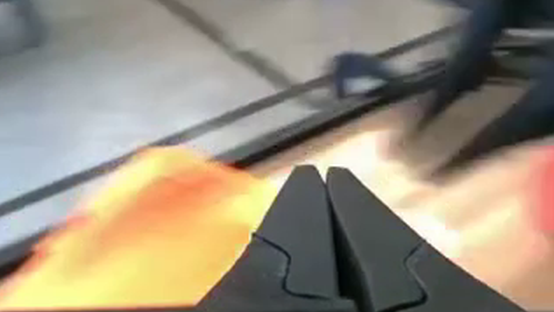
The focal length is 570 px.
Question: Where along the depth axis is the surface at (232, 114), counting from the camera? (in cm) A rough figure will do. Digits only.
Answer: 225

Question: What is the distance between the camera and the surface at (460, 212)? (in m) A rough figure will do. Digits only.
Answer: 0.52

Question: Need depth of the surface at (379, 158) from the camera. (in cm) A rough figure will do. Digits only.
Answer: 59

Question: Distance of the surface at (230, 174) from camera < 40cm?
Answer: Nope.

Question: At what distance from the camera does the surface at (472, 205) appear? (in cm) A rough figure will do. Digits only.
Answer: 52

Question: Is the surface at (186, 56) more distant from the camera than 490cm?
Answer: Nope.

